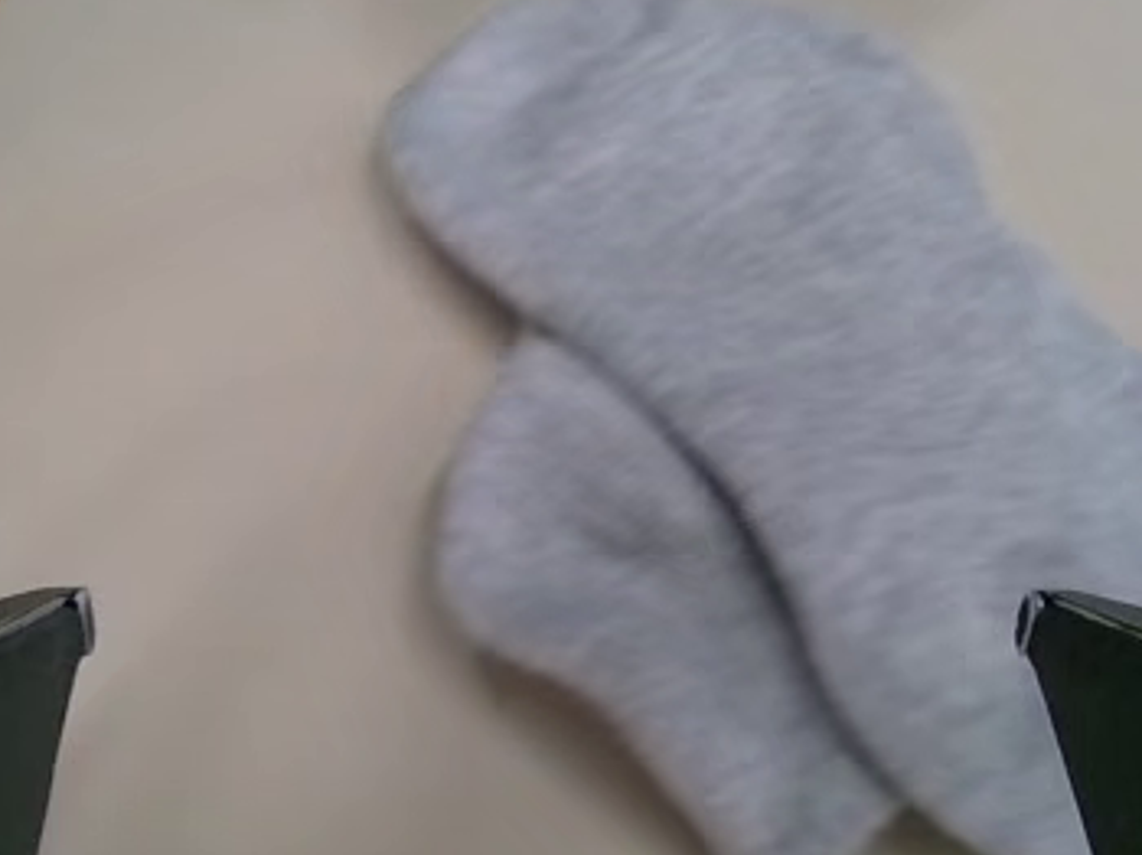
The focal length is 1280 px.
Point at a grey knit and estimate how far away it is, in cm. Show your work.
Location: (595, 566)
Opposite edges: (468, 436), (870, 837)
Span in the image = √((870 - 468)² + (837 - 436)²) = 568 px
Physical span ≈ 6.8 cm
Depth = focal length × physical span / span in the image = 1280 × 6.8 / 568 = 15.3 cm
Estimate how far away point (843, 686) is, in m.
0.140
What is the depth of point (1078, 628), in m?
0.094
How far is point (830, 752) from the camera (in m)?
0.136
